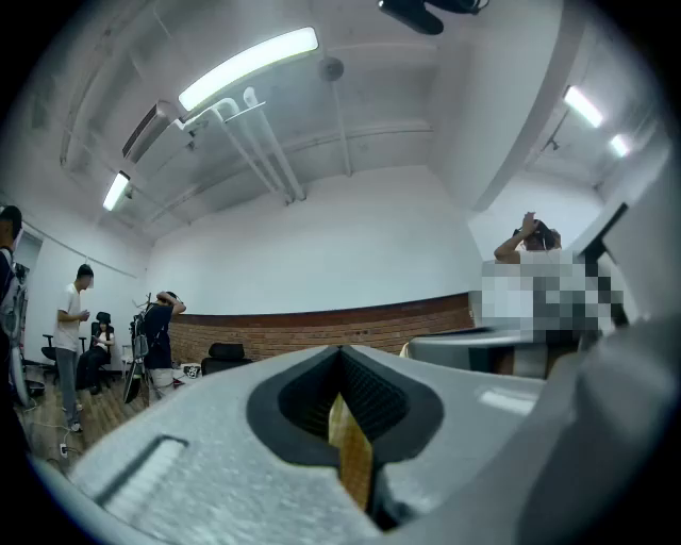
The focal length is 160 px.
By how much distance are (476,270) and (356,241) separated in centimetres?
117.4

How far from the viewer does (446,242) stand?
1.429m

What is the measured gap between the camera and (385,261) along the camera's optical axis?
1.482 metres

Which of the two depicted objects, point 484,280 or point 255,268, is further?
point 255,268

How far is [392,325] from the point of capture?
139.8 cm

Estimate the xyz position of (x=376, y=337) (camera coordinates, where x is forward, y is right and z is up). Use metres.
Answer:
(1.388, 0.324, -0.630)

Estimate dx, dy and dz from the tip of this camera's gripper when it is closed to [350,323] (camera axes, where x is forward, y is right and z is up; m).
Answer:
(1.361, 0.085, -0.455)

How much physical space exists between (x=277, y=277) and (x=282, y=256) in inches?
9.63

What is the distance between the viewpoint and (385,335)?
1.378 metres

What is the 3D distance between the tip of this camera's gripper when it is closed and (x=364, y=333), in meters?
1.433

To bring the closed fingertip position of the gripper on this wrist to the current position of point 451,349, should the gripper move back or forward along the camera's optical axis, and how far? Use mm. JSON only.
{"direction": "back", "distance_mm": 24}

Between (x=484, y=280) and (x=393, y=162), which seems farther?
(x=393, y=162)

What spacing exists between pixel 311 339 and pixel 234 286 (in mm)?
1104

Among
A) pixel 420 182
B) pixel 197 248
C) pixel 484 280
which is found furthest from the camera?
pixel 197 248

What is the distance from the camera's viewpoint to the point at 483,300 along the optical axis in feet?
3.729

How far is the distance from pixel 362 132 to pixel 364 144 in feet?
0.461

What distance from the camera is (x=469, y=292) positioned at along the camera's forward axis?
1.272m

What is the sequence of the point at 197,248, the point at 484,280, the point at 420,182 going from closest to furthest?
the point at 484,280 < the point at 420,182 < the point at 197,248

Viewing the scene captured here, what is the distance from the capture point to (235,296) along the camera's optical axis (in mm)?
1659

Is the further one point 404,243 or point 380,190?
point 380,190

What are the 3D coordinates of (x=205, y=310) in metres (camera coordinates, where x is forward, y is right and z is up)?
(1.687, -1.744, -0.530)

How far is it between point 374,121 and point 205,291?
2951 mm

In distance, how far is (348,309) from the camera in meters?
1.416

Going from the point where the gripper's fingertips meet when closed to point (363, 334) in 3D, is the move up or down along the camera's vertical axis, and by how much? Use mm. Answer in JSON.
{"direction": "down", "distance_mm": 553}

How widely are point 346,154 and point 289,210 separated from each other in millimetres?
951

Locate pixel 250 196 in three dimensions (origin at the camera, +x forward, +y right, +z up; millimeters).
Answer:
(2119, -1360, 1104)

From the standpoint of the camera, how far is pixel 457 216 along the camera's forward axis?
149.2 cm
